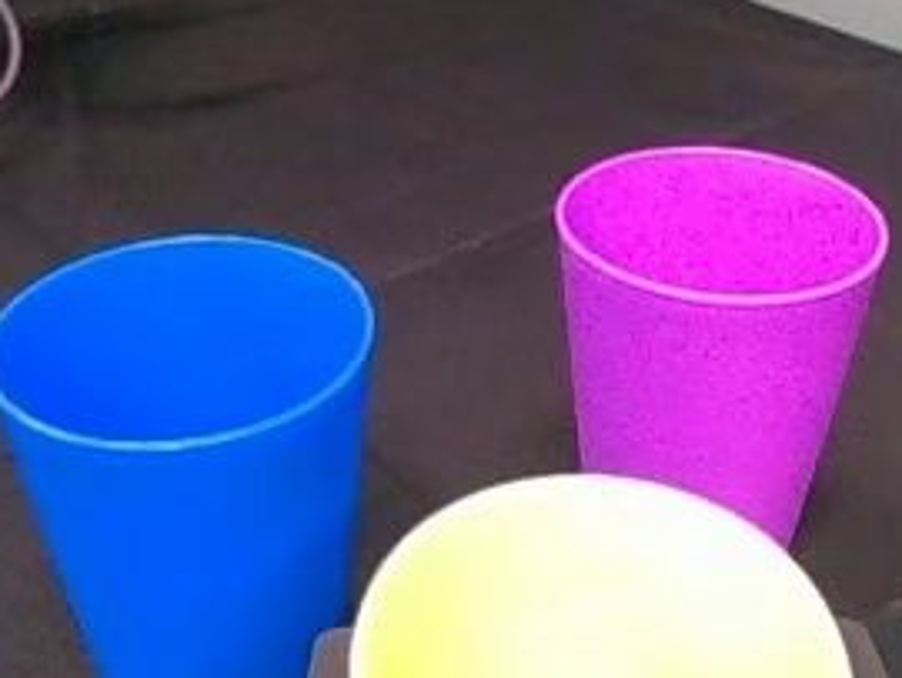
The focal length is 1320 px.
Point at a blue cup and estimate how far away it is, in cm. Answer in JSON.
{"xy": [178, 379], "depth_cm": 25.2}
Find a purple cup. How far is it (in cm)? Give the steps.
Position in the image: (676, 339)
Edge pixels: (565, 279), (848, 370)
Size in the image = sqrt((848 - 565)^2 + (370 - 279)^2) = 297 px
Actual size ≈ 5.6 cm
Distance from the camera = focal length * actual size / size in the image = 1320 * 5.6 / 297 = 24.9 cm
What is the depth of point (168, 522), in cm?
19.7
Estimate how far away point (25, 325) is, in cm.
22.3
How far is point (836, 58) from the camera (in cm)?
55.0
